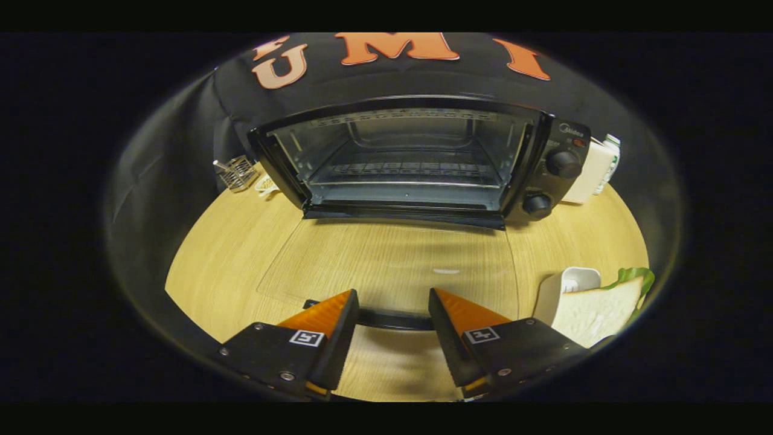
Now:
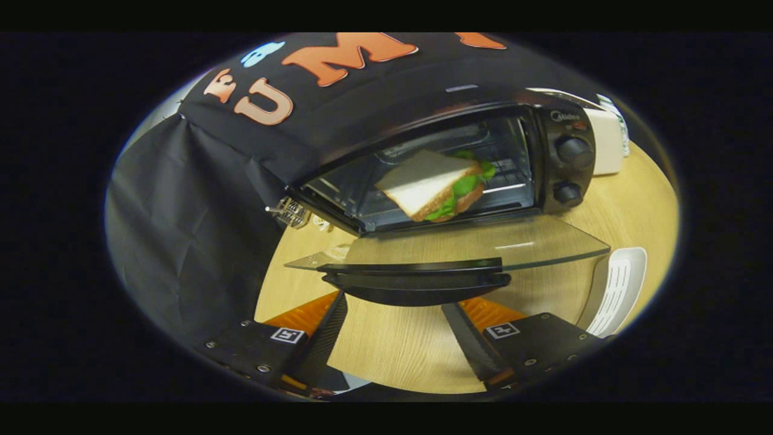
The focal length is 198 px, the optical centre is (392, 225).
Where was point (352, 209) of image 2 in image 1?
[306, 174]
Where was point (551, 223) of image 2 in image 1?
[507, 233]
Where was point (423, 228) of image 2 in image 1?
[375, 211]
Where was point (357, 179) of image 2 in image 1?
[324, 146]
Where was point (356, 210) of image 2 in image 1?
[309, 177]
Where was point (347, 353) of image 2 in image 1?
hidden
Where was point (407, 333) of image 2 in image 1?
hidden
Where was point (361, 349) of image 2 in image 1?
hidden
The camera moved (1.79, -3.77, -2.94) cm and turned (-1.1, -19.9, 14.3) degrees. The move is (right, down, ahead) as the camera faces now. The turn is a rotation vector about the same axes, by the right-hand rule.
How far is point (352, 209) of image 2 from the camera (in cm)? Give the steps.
Match in image 1: (306, 174)
Lens distortion: too large to triangulate
Depth by eye ≈ 33.3 cm
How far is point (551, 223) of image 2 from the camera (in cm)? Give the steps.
Match in image 1: (507, 233)
Lens distortion: too large to triangulate
Depth by eye ≈ 20.7 cm
